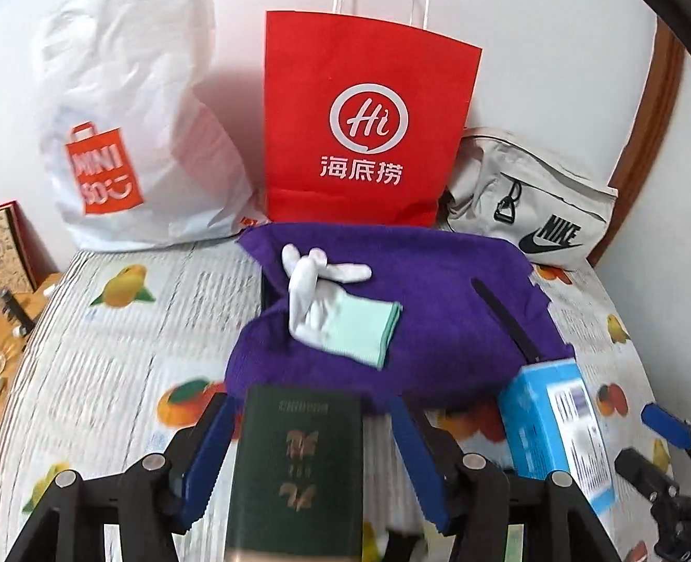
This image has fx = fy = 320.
[request] At what distance from the camera does the spot at pixel [376, 420] appear in cm?
[reply] approx. 25.0 cm
[request] At what distance from the camera does the spot at pixel [272, 511] appear in cm?
[reply] approx. 13.8 cm
[request] At what distance from the camera does the spot at pixel [360, 96] appear in cm?
[reply] approx. 29.7 cm
[request] At what distance from the camera does the spot at pixel [510, 141] appear in cm?
[reply] approx. 35.1 cm
[request] At what distance from the camera does the spot at pixel [167, 390] appear in cm?
[reply] approx. 23.1 cm
[request] At what distance from the camera does the spot at pixel [397, 278] appear in cm?
[reply] approx. 36.9 cm
[request] Determine the distance from the spot at pixel [376, 420] to the spot at pixel [272, 511]. [cm]
[reply] approx. 13.0 cm
[request] How far from the camera would you say the spot at pixel [508, 446] is in cm?
[reply] approx. 24.7 cm
